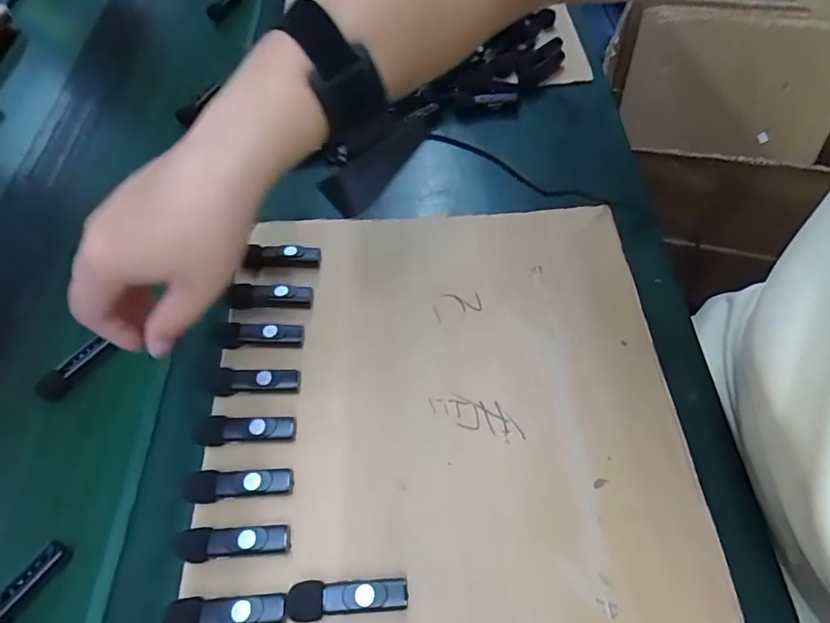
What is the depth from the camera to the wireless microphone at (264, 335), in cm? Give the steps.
Edge pixels: (214, 335), (303, 335)
True span parallel to the image plane ~ 6.4 cm
Span in pixels = 303 - 214 = 89 px
Focal length ~ 510 px
Depth = focal length * true span / span in pixels = 510 * 6.4 / 89 = 36.7 cm
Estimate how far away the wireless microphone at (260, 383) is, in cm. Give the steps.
Edge pixels: (210, 381), (300, 381)
True span parallel to the image plane ~ 6.1 cm
Span in pixels = 300 - 210 = 90 px
Depth = focal length * true span / span in pixels = 510 * 6.1 / 90 = 34.6 cm
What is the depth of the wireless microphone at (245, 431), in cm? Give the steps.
Edge pixels: (197, 431), (296, 431)
True span parallel to the image plane ~ 6.4 cm
Span in pixels = 296 - 197 = 99 px
Depth = focal length * true span / span in pixels = 510 * 6.4 / 99 = 33.0 cm
